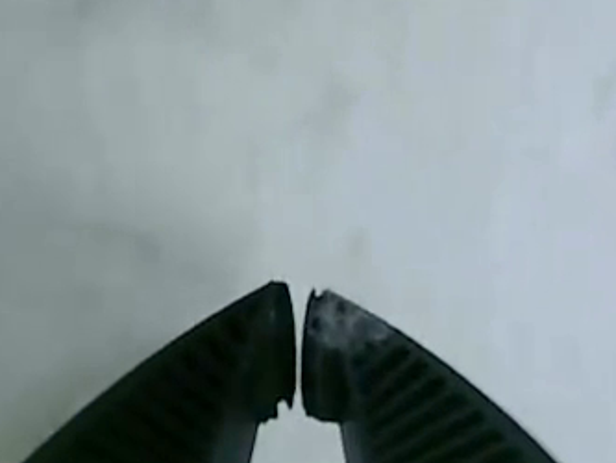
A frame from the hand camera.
[INFO] pixel (28,362) observed depth: 6 inches
[INFO] pixel (320,158) z distance from camera: 7 inches
[INFO] spatial distance pixel (320,158) to pixel (28,362): 3 inches
[INFO] direct distance pixel (459,117)–pixel (130,169): 3 inches
